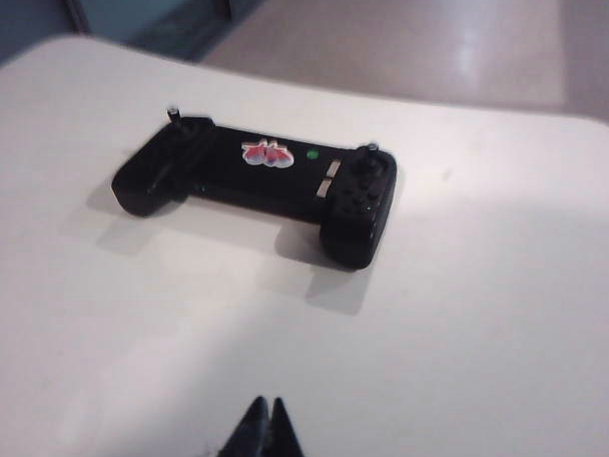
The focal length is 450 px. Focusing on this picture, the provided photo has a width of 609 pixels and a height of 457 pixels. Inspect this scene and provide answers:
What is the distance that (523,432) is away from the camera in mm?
255

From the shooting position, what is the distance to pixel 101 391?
0.283m

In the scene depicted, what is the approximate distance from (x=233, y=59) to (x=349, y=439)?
82.87 inches

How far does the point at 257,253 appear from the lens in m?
0.353

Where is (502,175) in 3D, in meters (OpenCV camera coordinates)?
(0.175, -0.046, 0.401)

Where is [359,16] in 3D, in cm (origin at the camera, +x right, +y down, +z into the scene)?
(28.8, -111.6, 240.3)

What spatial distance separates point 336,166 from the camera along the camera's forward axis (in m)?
0.378

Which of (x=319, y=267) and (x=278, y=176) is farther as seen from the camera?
(x=278, y=176)

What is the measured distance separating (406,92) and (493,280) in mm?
1659

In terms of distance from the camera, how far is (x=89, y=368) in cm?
29.4

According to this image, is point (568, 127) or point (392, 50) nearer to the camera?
point (568, 127)

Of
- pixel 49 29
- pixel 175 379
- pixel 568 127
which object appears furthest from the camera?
pixel 49 29

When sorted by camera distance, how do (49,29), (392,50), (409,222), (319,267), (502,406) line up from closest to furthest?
(502,406)
(319,267)
(409,222)
(49,29)
(392,50)

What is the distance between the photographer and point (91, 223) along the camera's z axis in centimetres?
38.3

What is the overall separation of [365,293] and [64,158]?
0.321 meters

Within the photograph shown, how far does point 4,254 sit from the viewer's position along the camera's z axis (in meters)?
0.364

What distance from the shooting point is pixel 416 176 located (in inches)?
16.01

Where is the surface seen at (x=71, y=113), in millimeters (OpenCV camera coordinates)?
(-253, -125, 501)

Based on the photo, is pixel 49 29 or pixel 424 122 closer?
pixel 424 122

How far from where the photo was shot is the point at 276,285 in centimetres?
33.2

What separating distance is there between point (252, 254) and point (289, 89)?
0.798 feet

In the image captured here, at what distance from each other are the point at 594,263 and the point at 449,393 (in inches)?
6.19

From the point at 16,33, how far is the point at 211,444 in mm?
1418
